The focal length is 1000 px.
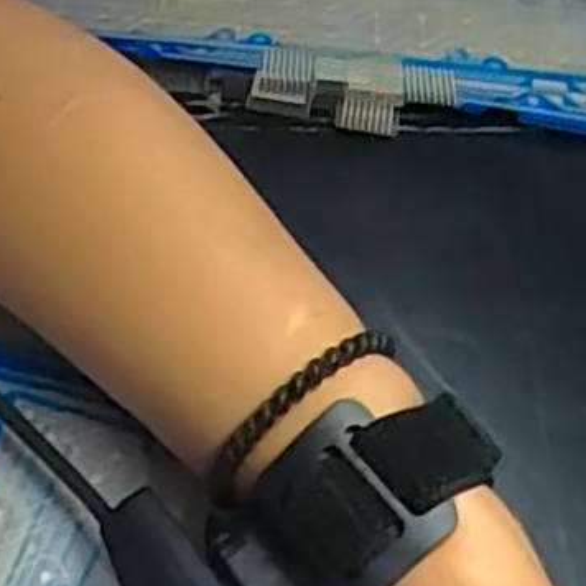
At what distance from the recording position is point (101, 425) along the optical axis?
11.78 inches

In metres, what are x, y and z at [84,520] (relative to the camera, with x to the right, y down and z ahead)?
(-0.059, 0.064, 0.283)

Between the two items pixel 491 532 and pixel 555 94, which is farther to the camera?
pixel 555 94

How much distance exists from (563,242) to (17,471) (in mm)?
204

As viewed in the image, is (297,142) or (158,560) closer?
(158,560)

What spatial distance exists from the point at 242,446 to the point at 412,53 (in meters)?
0.222

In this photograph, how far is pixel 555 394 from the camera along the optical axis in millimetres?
332

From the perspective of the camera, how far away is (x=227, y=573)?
238 mm

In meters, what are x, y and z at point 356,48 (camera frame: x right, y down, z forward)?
(0.026, -0.099, 0.402)

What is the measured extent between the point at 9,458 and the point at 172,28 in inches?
7.79

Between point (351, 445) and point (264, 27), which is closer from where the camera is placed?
point (351, 445)

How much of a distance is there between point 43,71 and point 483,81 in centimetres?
20.5

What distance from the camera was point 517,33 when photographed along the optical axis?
0.416 metres

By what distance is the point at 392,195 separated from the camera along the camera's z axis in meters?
0.374

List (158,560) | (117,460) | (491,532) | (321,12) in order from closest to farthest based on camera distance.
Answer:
(491,532)
(158,560)
(117,460)
(321,12)

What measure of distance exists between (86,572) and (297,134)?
0.183 meters

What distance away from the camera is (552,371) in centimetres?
33.8

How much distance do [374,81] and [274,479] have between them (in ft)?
0.684

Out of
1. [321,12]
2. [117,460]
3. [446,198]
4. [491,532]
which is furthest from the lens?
[321,12]

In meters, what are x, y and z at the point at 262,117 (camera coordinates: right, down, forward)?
(-0.012, -0.068, 0.383)

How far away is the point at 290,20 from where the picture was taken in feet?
1.343

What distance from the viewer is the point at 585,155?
39.1 centimetres

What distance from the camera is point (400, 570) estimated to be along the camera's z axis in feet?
0.701
